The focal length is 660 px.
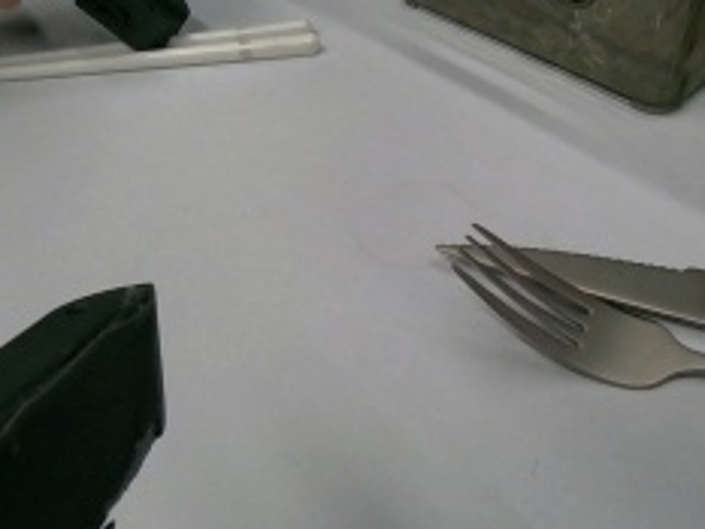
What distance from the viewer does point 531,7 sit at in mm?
244

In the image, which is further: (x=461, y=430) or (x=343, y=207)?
(x=343, y=207)

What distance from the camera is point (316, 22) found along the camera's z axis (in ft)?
1.022

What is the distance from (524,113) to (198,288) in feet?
0.432

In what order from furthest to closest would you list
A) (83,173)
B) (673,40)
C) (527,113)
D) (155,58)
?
(155,58)
(83,173)
(527,113)
(673,40)

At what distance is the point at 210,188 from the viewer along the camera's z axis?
0.242 metres

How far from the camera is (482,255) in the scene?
19.5 centimetres

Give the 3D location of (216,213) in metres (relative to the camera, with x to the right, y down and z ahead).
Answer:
(-0.047, -0.018, 0.232)

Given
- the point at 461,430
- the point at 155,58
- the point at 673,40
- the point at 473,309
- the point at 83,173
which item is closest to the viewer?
the point at 461,430

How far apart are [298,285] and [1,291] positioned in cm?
10.1

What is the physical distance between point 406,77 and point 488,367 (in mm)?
144

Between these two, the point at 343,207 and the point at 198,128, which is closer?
the point at 343,207

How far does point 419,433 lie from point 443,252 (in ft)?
0.198

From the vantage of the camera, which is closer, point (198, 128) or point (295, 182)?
point (295, 182)

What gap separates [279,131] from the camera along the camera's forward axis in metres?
0.259

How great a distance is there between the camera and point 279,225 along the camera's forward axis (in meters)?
0.222

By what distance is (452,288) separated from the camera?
0.191m

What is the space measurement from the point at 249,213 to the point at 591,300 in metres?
0.117

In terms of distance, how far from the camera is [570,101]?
0.782ft

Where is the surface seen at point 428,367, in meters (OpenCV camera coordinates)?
(0.020, 0.027, 0.174)

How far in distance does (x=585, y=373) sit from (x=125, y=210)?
0.552ft

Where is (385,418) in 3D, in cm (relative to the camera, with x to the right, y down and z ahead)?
(0.9, 3.9, 16.7)

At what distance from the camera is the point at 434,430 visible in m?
0.162
